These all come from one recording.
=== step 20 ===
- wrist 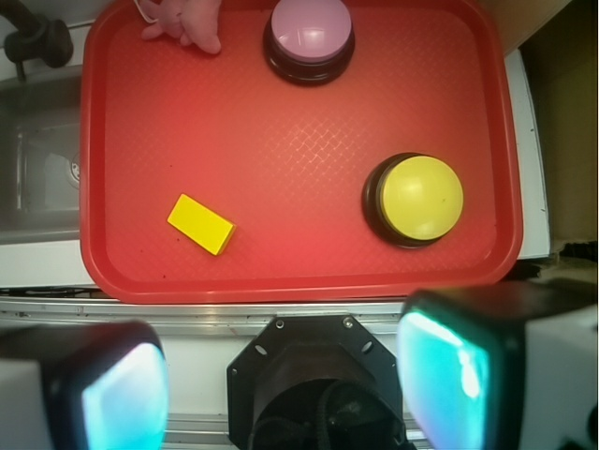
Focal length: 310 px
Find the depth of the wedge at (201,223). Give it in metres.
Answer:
0.319 m
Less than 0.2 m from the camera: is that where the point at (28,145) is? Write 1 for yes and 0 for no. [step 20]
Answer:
0
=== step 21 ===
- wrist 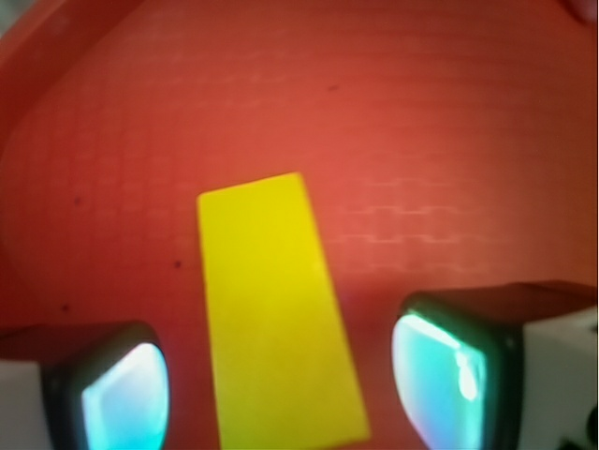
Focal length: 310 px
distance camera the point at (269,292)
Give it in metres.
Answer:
0.106 m
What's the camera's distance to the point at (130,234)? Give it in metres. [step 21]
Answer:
0.112 m
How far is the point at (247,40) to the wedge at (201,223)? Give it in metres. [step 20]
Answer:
0.217 m
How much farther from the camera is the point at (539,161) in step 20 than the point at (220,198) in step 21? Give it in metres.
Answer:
0.237 m
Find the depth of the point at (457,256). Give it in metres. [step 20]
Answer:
0.333 m
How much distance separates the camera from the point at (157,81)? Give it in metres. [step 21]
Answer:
0.120 m
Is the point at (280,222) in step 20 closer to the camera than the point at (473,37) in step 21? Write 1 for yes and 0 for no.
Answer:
0
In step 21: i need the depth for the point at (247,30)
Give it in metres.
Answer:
0.121 m
